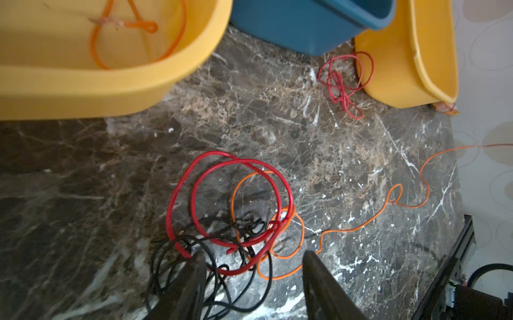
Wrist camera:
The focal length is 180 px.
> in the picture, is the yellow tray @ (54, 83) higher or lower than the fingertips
higher
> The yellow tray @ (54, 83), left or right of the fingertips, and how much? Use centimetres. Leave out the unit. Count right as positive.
-4.5
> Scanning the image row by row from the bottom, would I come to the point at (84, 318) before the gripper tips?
yes
